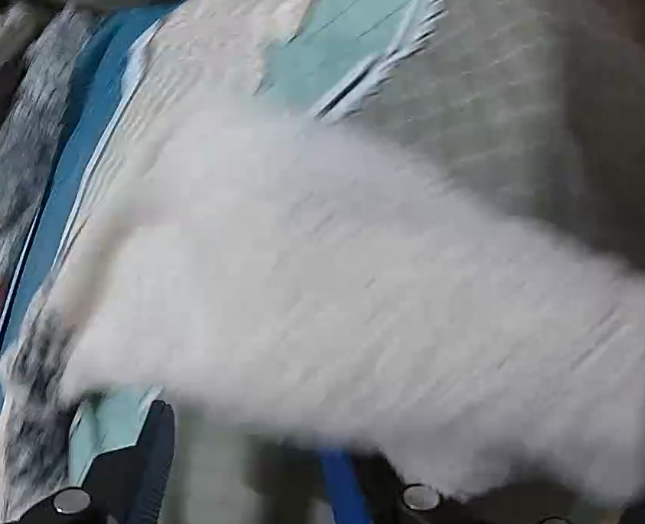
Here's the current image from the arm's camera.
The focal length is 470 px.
please estimate depth for pixel x=242, y=2
Spell it out. -> two hundred seventy-four millimetres
I want to know how far pixel x=142, y=106 is from the camera. Spell it out. -> three hundred fifty-seven millimetres
Camera distance of pixel x=395, y=489? Spell it out. -> eighty-four millimetres
How far is pixel x=60, y=463 from me, looking through this camera? Spell it out. -> two hundred thirty-nine millimetres
